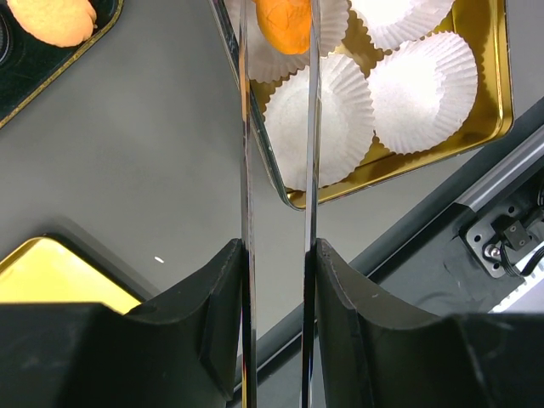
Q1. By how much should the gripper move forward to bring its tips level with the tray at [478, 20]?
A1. 6.3 inches in the pointing direction.

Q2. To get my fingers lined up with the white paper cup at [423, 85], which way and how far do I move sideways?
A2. Best guess: 4.2 inches right.

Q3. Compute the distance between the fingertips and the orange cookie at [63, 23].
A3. approx 7.1 inches

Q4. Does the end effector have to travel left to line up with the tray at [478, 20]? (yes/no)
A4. No

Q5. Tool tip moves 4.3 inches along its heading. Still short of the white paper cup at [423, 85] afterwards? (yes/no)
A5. Yes

